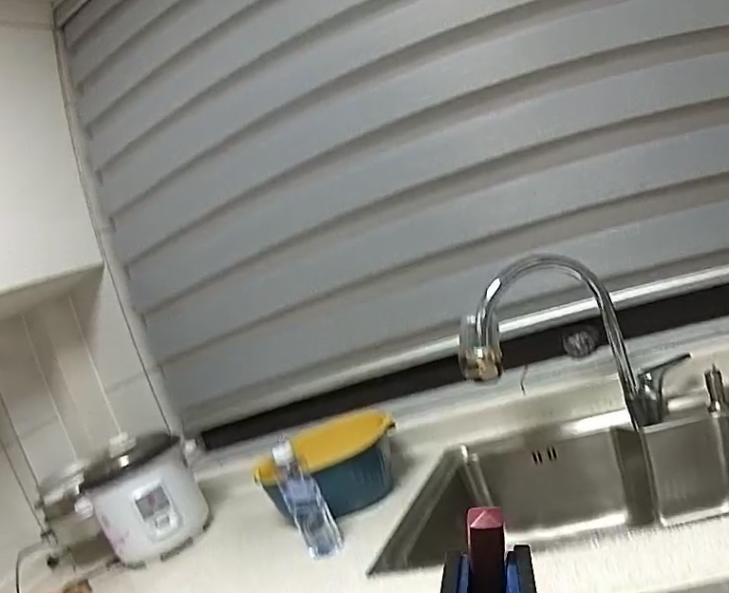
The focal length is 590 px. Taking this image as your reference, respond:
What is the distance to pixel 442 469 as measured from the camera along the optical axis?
102.7 centimetres

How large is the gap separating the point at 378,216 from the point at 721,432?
0.764 meters

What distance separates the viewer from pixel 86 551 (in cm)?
120.9

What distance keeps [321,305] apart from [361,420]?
0.274 meters

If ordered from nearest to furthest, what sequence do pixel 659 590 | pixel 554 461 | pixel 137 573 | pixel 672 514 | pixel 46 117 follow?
1. pixel 659 590
2. pixel 672 514
3. pixel 554 461
4. pixel 137 573
5. pixel 46 117

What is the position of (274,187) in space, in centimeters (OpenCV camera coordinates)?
(-20.0, -24.0, 126.8)

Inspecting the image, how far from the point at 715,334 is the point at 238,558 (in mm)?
975

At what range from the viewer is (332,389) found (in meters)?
1.296

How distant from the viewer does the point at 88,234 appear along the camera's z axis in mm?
1435

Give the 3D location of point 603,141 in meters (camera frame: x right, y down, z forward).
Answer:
(0.420, -0.302, 1.000)

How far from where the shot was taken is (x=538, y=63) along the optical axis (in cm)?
102.4

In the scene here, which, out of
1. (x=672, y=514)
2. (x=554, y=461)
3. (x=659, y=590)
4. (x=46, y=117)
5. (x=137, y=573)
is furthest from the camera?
(x=46, y=117)

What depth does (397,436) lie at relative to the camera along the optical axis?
1190 mm

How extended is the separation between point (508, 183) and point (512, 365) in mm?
369

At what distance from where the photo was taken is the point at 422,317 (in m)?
1.189

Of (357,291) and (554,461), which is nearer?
(554,461)

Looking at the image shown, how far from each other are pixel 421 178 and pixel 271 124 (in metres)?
0.365

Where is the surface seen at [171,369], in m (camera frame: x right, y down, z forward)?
(-0.507, 0.167, 1.474)

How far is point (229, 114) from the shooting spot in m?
1.289

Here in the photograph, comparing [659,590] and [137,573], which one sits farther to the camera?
[137,573]

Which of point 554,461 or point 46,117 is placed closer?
point 554,461

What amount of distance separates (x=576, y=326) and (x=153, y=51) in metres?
1.217

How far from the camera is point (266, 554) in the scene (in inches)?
36.77
